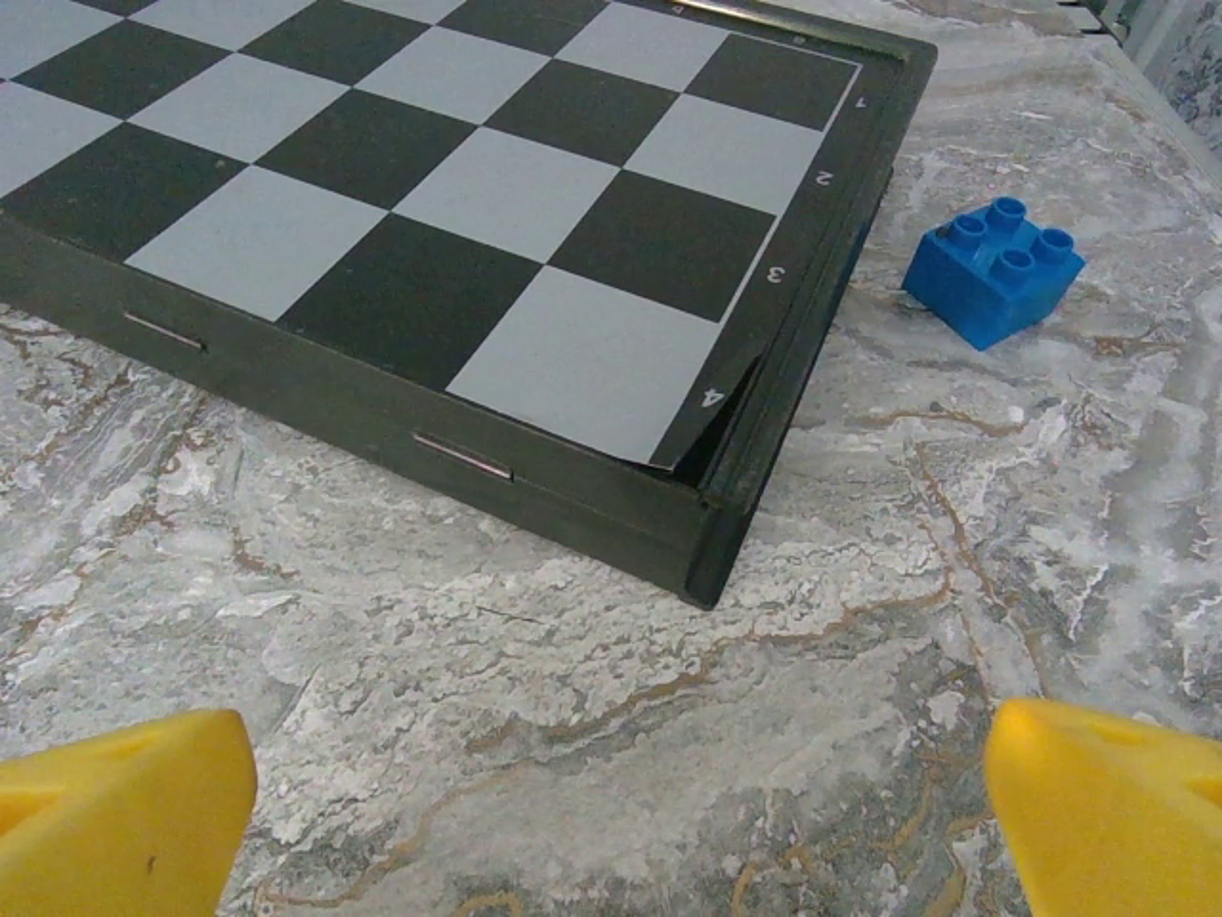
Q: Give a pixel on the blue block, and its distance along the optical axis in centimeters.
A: (993, 268), 19.9 centimetres
